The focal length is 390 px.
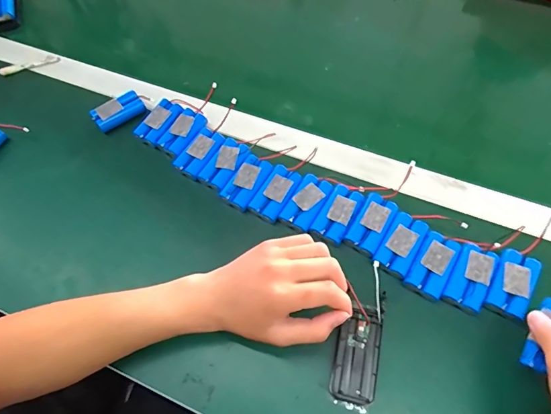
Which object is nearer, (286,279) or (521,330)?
(286,279)

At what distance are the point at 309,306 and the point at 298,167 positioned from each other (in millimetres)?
190

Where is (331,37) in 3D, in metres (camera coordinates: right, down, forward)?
(0.193, -0.581, 1.361)

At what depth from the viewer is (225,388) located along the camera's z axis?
37.3 centimetres

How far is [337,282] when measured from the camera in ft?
1.083

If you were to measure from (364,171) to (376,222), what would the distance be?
0.266 ft

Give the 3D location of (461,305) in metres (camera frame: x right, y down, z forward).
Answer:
(0.181, 0.096, 0.393)

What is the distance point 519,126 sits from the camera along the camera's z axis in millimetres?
1250

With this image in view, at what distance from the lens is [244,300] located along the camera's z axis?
1.061 feet

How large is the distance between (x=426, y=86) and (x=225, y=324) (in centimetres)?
126.9

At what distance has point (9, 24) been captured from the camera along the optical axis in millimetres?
649

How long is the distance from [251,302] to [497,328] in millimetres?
241

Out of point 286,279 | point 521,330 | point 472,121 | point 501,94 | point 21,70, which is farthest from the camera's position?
point 472,121

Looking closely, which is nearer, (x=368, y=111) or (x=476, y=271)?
(x=476, y=271)

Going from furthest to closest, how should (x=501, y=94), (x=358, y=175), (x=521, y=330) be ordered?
(x=501, y=94) > (x=358, y=175) > (x=521, y=330)

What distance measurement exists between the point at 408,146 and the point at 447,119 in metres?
0.155

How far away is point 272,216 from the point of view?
441mm

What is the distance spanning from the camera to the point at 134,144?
509mm

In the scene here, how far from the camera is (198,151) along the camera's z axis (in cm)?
47.6

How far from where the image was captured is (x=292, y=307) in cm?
32.0

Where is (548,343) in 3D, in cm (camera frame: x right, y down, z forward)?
(22.0, 11.0, 32.7)

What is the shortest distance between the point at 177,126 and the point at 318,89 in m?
1.036

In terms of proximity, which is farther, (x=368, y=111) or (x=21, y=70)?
(x=368, y=111)
